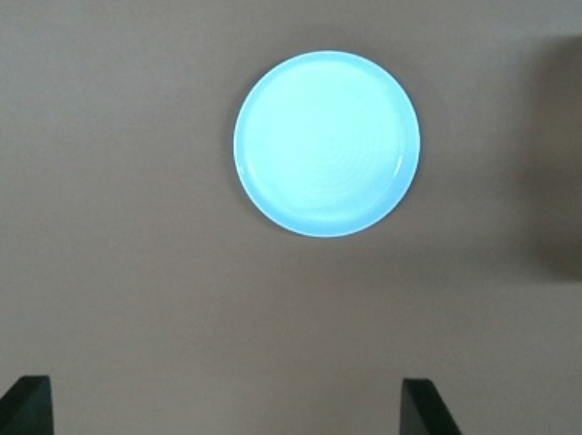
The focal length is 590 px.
Can you tell how far the blue plate seen at 327,142 is from the camera?
=> 23.8 inches
Of the two, the spot at pixel 9,429 and the spot at pixel 171,150, which one is farther back?
=> the spot at pixel 171,150
How far does the spot at pixel 255,185 lie from the point of view of this shot?
=> 23.6 inches
Estimate the camera's range to the spot at pixel 375,182.
=> 24.1 inches
What's the depth of the spot at pixel 136,310 in this frame?
=> 24.7 inches
Can you tell if the spot at pixel 255,408 is more than 20 inches away from the camera? Return a boolean.
=> true
is the spot at pixel 375,110 closer than 20 inches to the camera
Return a boolean.
=> false
